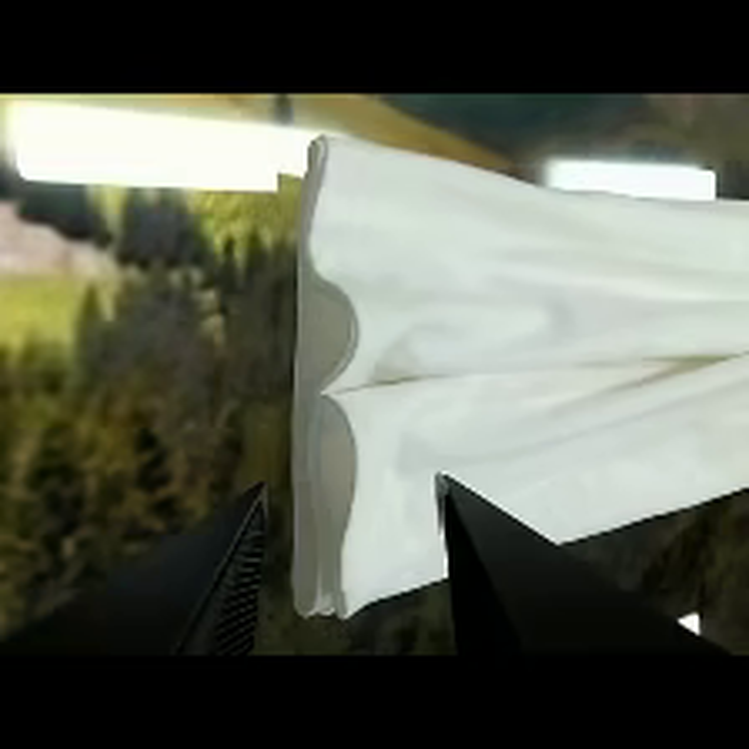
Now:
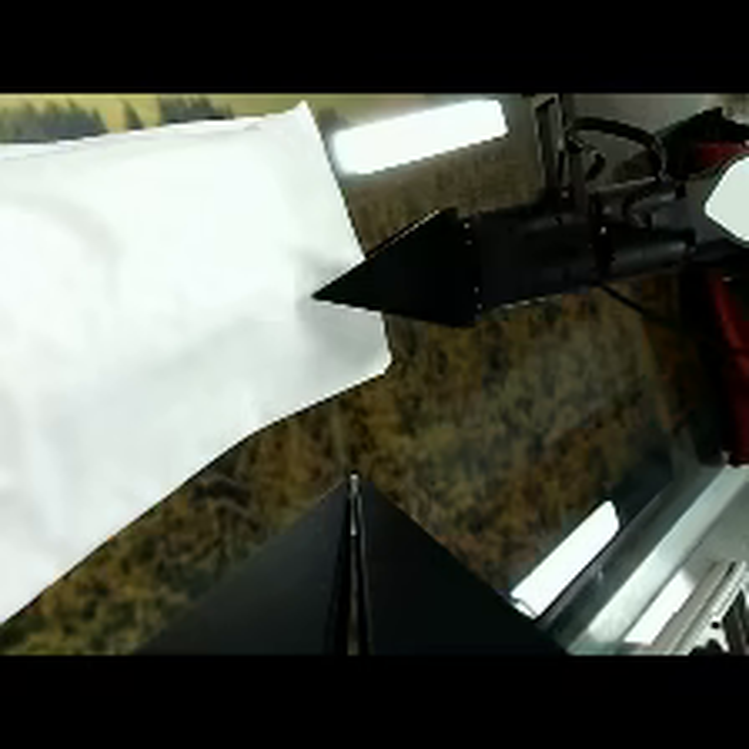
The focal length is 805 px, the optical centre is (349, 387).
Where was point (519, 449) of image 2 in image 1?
out of view
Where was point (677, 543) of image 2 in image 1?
out of view
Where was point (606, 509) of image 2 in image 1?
out of view
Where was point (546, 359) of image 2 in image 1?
out of view
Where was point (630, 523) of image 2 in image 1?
out of view
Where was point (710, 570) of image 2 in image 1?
out of view
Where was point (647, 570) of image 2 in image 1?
out of view
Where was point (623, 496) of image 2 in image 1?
out of view
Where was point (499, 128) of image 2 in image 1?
out of view
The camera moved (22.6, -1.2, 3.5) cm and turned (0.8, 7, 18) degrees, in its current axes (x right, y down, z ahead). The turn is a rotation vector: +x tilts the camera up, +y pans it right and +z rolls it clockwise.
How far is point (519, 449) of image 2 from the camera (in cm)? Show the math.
Match in image 1: out of view, so can't triangulate
Estimated depth ≈ 64.0 cm
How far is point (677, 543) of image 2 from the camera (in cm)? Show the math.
Match in image 1: out of view, so can't triangulate
Estimated depth ≈ 80.3 cm
